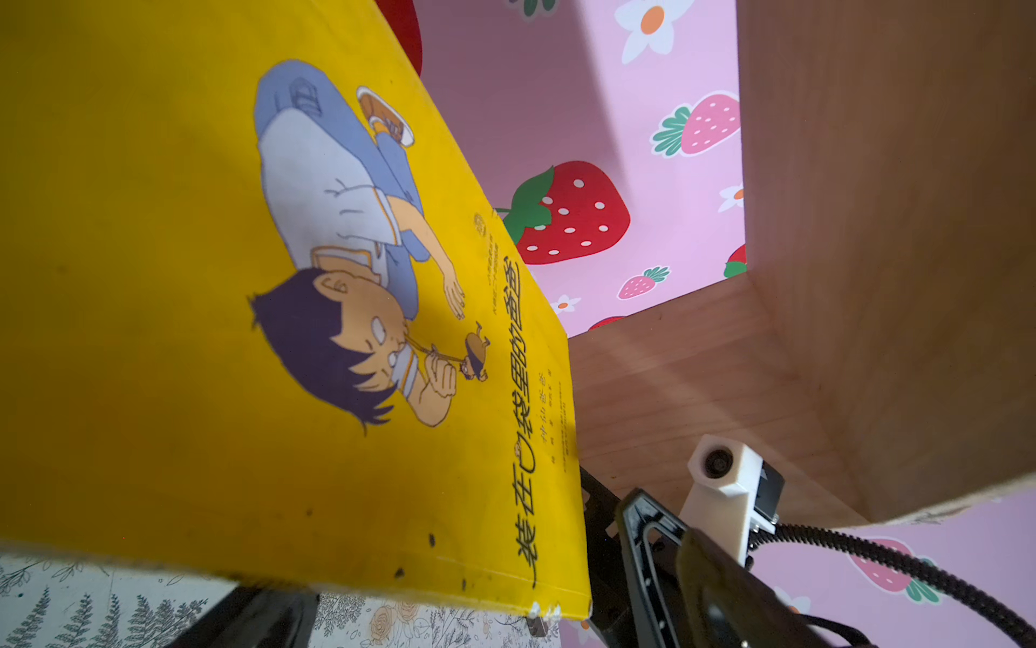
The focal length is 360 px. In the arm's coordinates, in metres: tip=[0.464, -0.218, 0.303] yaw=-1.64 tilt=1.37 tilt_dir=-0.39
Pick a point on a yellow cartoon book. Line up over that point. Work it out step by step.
Yellow cartoon book: at (168, 281)
Spot straight below the gripper: (463, 558)
Error right in the image ≈ -0.085 m
Error up in the image ≈ 0.020 m
Image right, in the arm's axes = (cos(yaw), sin(yaw)) = (cos(-1.64), sin(-1.64)) = (-0.069, -0.998)
Image up, in the arm's axes = (-sin(yaw), cos(yaw)) = (0.998, -0.069)
Move = error right × image right + error up × image up = -0.085 × (-0.069, -0.998) + 0.020 × (0.998, -0.069) = (0.026, 0.083) m
Target = tip + move = (0.464, -0.218) + (0.026, 0.083) = (0.490, -0.135) m
Length of the move = √(0.026² + 0.083²) = 0.087 m
Lined up before moving (within 0.02 m)? 0.087 ≥ 0.02, so no
